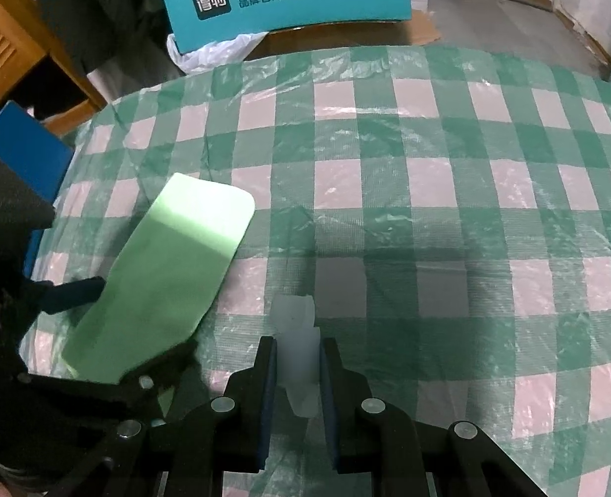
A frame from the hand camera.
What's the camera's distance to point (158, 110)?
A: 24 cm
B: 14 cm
A

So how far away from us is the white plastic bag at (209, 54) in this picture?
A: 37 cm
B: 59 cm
A

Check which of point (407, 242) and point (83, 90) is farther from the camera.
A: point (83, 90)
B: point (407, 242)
A

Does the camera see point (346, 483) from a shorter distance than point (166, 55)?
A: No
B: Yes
B

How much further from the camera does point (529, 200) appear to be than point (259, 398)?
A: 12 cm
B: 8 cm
B

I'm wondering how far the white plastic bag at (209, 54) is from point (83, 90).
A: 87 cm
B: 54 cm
B

